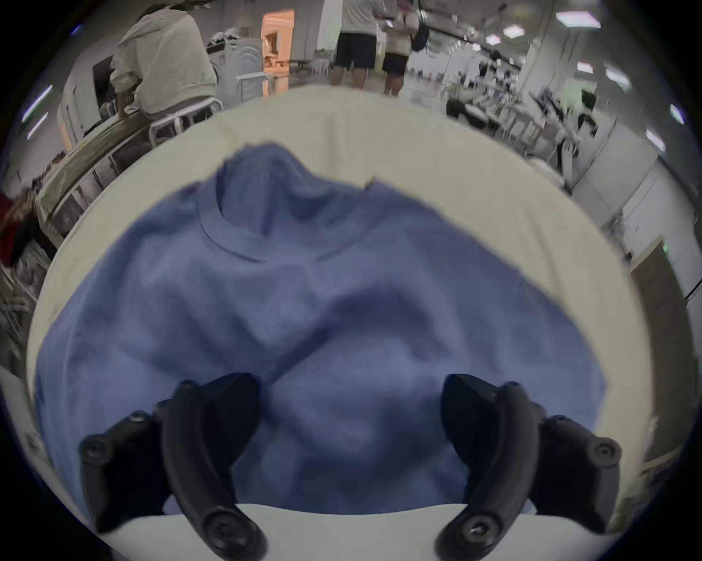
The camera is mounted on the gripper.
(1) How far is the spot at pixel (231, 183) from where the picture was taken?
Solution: It's 15.7 centimetres away.
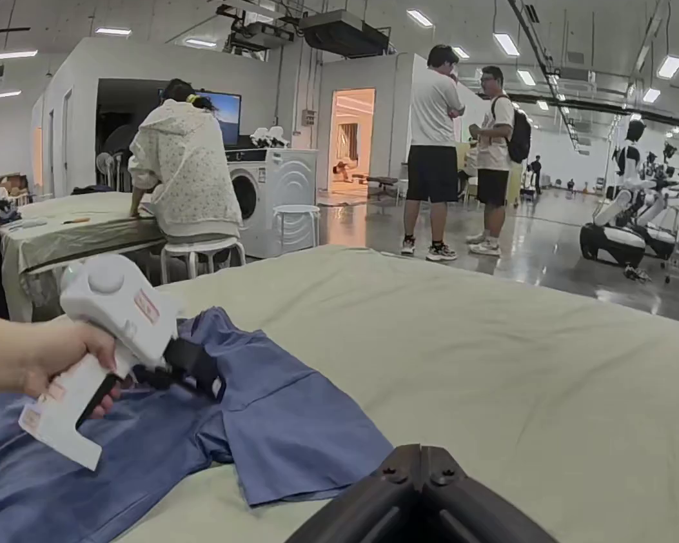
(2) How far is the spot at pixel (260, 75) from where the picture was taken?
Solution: It's 733.4 centimetres away.
